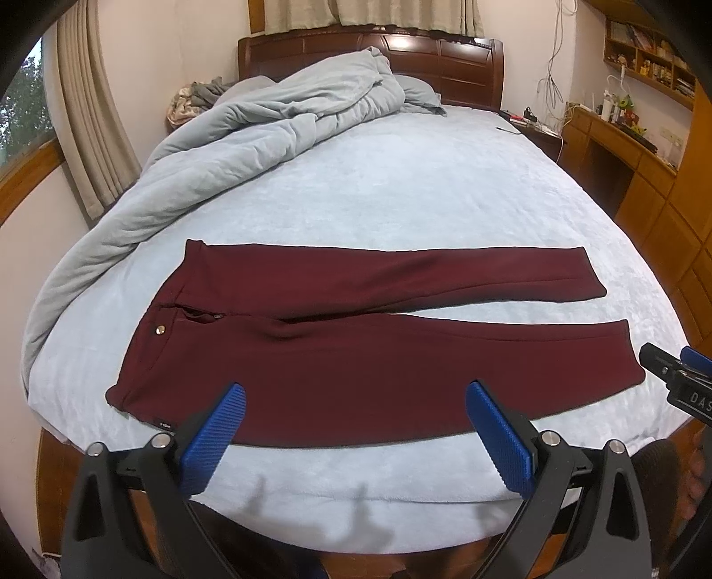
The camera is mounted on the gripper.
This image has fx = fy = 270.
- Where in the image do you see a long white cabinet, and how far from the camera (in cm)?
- I don't see any long white cabinet in this image.
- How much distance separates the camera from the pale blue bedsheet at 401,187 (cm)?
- Estimated at 71.5 centimeters.
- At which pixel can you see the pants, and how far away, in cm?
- 365,356, 39.0 centimeters
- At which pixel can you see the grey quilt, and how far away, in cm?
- 249,134, 77.5 centimeters
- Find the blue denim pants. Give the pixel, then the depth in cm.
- I can't tell, because I don't see any blue denim pants.
